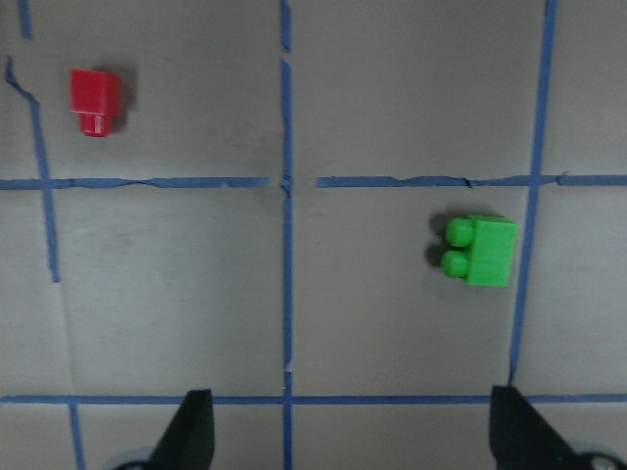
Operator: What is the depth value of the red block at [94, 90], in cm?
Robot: 39.6cm.
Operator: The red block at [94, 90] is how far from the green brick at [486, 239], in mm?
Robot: Looks like 376mm.
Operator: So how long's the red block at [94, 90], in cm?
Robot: 5.6cm end to end.
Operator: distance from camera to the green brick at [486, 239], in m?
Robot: That's 0.419m.
